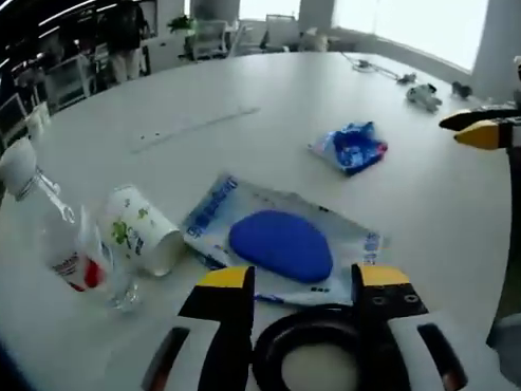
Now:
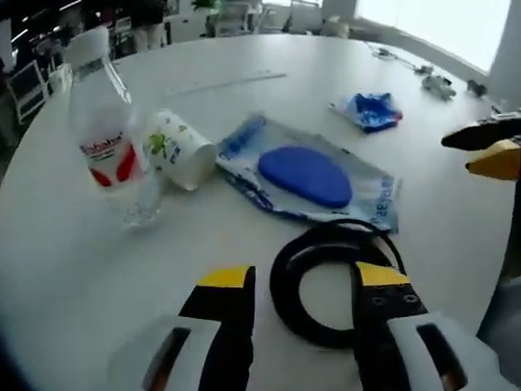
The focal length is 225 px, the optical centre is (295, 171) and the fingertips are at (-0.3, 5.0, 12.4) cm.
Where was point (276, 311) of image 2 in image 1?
out of view
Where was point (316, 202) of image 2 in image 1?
[293, 279]
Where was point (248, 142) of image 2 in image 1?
[218, 211]
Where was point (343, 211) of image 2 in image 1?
[323, 287]
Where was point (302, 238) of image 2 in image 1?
[280, 322]
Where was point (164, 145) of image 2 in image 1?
[127, 235]
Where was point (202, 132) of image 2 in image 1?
[166, 210]
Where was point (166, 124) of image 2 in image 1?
[126, 207]
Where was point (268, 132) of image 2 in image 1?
[239, 196]
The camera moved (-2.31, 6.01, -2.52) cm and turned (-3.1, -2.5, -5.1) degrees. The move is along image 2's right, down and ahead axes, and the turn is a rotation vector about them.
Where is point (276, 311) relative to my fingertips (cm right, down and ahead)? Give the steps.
In image 1: out of view, so can't triangulate
Estimated depth ≈ 14.7 cm
Right of the camera ≈ -1.4 cm
Down from the camera ≈ 10.7 cm
From the fingertips = (right, down, depth) − fingertips = (-1.4, 10.7, 14.7) − (-0.3, 5.0, 12.4) = (-1.1, 5.7, 2.3) cm
Is that point where the fingertips would close? no
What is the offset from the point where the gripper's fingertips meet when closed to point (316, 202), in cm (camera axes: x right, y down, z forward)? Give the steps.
In image 1: (293, 279)
Lens distortion: too large to triangulate
Estimated depth ≈ 22.7 cm
Right of the camera = (x − centre x) × depth / focal length = (316 − 295) × 22.7 / 225 = 2.1 cm
Down from the camera = (y − centre y) × depth / focal length = (202 − 171) × 22.7 / 225 = 3.1 cm
From the fingertips = (right, down, depth) − fingertips = (2.1, 3.1, 22.7) − (-0.3, 5.0, 12.4) = (2.4, -1.9, 10.3) cm
Is that point where the fingertips would close? no
